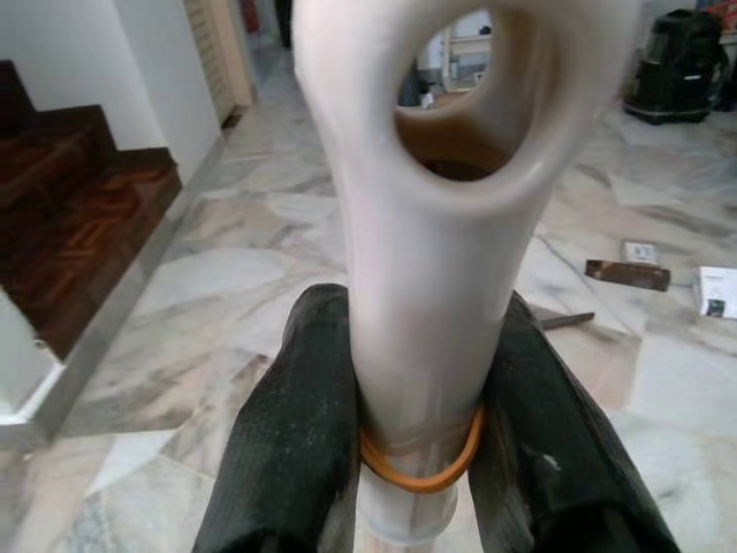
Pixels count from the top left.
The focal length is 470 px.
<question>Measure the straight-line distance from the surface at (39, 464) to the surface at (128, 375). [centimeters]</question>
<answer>approximately 24.3 cm</answer>
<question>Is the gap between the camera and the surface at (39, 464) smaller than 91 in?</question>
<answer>yep</answer>
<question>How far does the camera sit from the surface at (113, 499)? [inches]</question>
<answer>approximately 34.5 in</answer>
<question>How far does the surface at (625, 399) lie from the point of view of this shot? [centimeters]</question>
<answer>approximately 94.3 cm</answer>
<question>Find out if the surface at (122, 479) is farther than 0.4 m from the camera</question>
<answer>yep</answer>
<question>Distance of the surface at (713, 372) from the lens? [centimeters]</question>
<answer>approximately 97.3 cm</answer>
